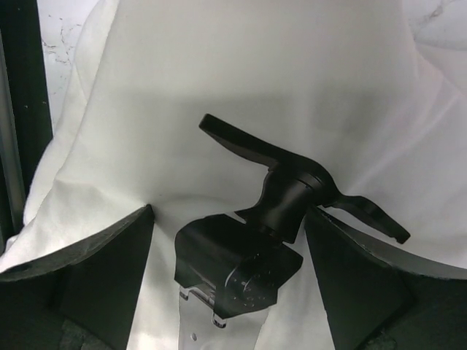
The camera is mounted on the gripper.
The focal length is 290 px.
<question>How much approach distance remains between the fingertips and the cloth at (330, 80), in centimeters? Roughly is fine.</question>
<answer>Along where the gripper points, the separation between its tips and the cloth at (330, 80) is 4 centimeters.</answer>
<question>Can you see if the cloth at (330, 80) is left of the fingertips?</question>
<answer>Nope.</answer>
